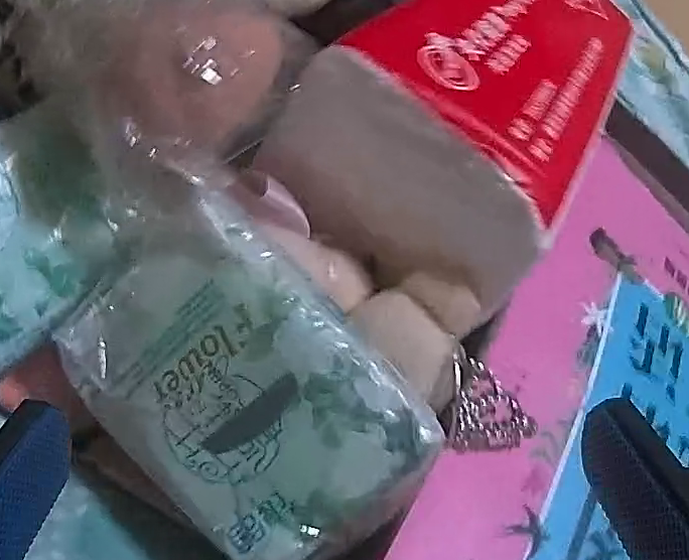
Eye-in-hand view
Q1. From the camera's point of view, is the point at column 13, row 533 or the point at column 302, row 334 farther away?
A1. point at column 302, row 334

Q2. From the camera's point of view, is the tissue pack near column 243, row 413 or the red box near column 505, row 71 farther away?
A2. red box

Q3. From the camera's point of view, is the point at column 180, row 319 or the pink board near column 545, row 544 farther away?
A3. pink board near column 545, row 544

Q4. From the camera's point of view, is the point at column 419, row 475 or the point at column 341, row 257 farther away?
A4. point at column 341, row 257

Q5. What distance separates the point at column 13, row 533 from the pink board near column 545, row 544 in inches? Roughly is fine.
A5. 7

